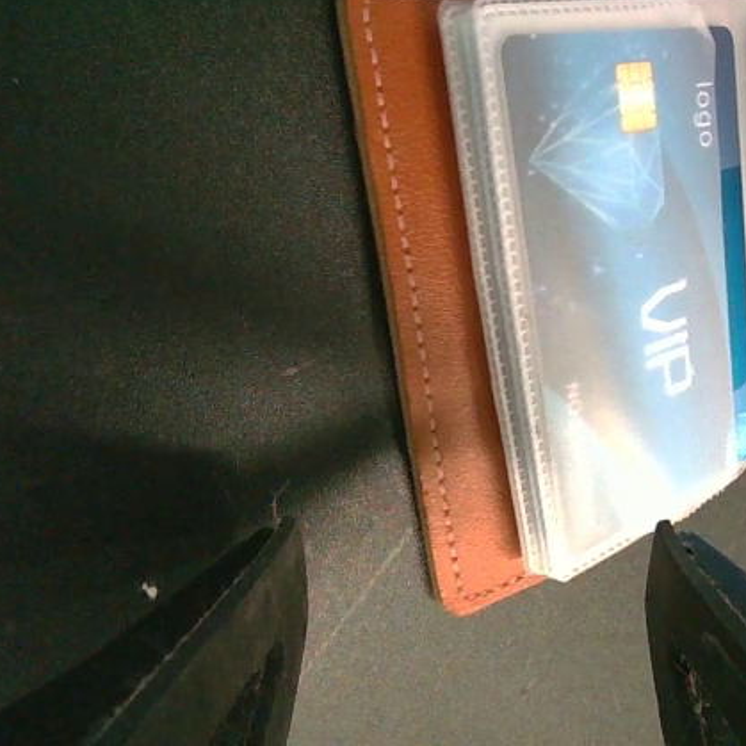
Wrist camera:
To be in line with the card holder at pixel (412, 300), the fingertips should slide 1 centimetre to the left.
For the arm to point straight at the card holder at pixel (412, 300), its up/down shift in the gripper's own frame is 3 centimetres up.
